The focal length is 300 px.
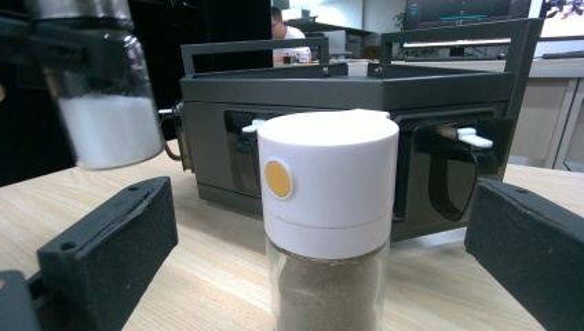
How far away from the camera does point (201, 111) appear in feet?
1.115

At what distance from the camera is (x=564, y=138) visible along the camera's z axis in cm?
133.9

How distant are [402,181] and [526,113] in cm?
157.0

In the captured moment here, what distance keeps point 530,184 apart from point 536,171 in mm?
64

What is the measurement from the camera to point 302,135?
122 millimetres

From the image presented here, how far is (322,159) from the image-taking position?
114 mm

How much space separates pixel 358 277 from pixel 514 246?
0.237 ft

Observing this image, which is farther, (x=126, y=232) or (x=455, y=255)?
(x=455, y=255)

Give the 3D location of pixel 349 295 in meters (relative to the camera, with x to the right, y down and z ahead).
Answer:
(0.027, 0.060, 0.138)

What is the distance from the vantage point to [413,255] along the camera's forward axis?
281 millimetres

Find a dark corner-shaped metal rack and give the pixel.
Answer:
(345, 88)

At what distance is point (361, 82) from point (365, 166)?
12.4cm

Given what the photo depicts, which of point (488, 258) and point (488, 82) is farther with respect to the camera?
point (488, 82)

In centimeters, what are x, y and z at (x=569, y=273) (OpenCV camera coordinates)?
(6.1, 2.4, 6.5)

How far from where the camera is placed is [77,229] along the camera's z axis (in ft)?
0.202

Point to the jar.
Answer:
(103, 104)

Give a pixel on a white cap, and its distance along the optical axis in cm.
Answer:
[328, 179], 11.7 cm

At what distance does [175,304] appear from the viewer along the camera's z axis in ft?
0.763

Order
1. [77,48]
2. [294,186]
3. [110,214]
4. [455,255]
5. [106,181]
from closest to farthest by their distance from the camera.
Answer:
[110,214]
[294,186]
[77,48]
[455,255]
[106,181]

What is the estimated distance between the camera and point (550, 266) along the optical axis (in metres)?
0.069
